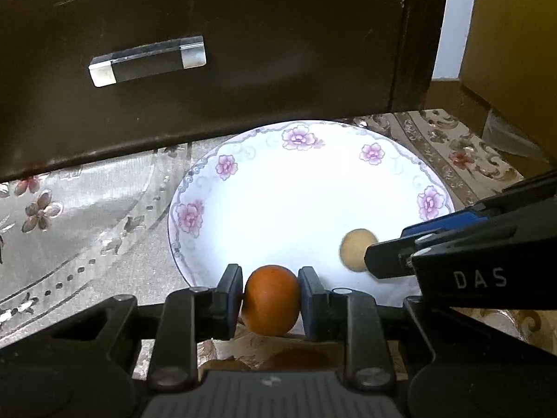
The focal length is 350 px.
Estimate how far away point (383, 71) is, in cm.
30.2
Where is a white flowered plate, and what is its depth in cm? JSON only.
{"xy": [279, 194], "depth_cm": 25.1}
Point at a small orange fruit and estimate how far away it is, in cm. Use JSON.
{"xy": [271, 305], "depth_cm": 12.9}
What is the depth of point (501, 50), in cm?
62.0
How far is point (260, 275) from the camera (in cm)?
13.5
